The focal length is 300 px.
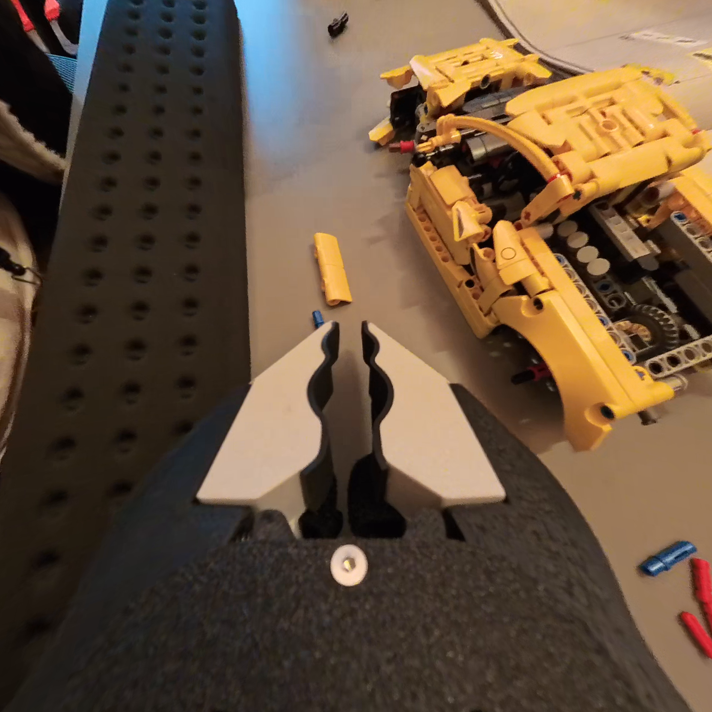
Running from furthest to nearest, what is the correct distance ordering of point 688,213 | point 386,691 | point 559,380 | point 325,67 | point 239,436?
point 325,67 > point 688,213 > point 559,380 > point 239,436 > point 386,691

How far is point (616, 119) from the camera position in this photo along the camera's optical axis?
0.424 ft

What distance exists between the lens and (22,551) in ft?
0.374

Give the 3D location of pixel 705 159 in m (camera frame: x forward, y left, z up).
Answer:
(0.172, -0.197, 0.111)

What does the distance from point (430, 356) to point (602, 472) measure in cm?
9.8

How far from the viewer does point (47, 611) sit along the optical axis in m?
0.109

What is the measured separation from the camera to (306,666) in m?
0.040

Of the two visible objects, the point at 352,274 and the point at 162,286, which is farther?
the point at 352,274

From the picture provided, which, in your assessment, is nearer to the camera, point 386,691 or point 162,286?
point 386,691

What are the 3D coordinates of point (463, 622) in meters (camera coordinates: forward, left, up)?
(0.043, -0.015, -0.038)

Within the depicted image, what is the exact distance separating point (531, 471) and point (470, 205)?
0.429ft

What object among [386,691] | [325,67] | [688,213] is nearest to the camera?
[386,691]

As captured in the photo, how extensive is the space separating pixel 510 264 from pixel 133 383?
0.178m

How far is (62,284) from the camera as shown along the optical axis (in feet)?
0.504

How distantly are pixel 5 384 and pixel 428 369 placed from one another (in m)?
0.254

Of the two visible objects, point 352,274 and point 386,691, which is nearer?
point 386,691

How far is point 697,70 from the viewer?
195 mm

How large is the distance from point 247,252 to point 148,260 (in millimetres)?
54

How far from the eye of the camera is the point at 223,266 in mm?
171

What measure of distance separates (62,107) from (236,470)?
0.350 metres

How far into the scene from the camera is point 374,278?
18.4 centimetres

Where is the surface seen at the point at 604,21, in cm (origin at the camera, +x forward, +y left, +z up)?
(25.2, -20.5, 27.7)

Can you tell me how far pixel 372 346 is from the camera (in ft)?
0.403
